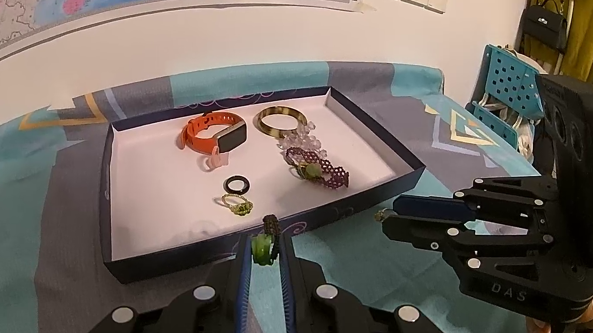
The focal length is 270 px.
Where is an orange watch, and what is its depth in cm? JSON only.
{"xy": [233, 136], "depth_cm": 27.8}
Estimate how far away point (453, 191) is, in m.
0.26
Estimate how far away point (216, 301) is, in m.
0.07
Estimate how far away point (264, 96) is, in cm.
33.3
